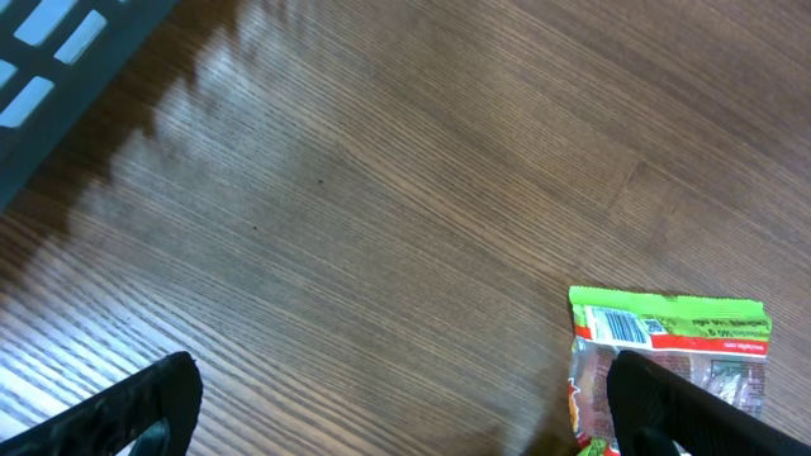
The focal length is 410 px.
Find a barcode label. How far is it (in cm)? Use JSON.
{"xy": [615, 324], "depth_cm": 25.5}
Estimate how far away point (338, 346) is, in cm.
24.1
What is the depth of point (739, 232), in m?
0.27
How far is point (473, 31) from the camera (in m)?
0.25
